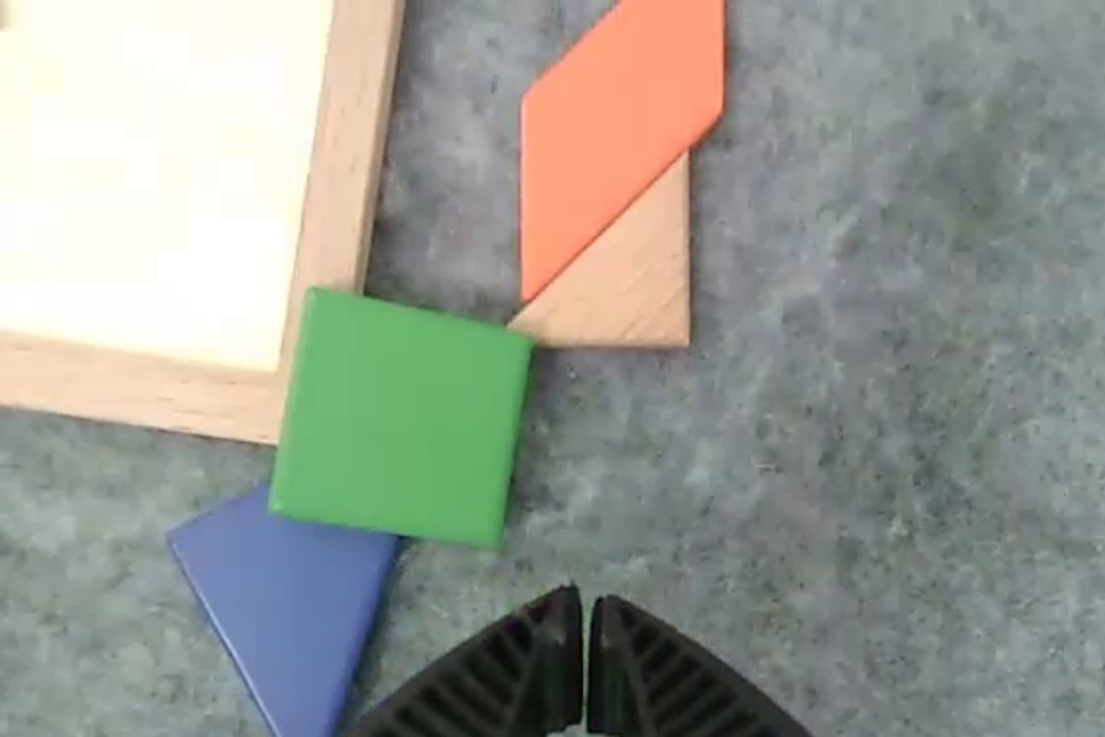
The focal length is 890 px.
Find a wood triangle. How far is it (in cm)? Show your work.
Pixel: (625, 294)
Edges: (598, 238), (690, 335)
Size in the image = sqrt((690 - 598)^2 + (335 - 238)^2) = 134 px
True size: about 2.4 cm
Depth = focal length * true size / size in the image = 890 * 2.4 / 134 = 15.9 cm
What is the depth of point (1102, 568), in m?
0.176
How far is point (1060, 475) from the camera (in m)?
0.175
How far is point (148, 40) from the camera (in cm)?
14.7
